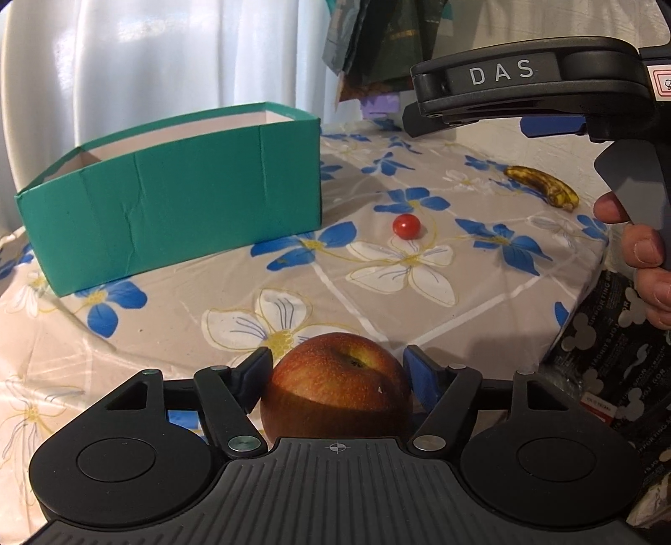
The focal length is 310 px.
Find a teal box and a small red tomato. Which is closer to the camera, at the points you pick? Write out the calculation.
Teal box: at (183, 188), depth ≈ 22.4 cm
Small red tomato: at (406, 226), depth ≈ 29.3 cm
Compare the depths: 22.4 < 29.3
Closer to the camera: teal box
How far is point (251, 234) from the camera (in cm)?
27.9
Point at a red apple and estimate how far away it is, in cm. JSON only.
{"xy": [306, 394], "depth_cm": 10.0}
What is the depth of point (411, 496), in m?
0.04
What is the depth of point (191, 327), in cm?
20.1
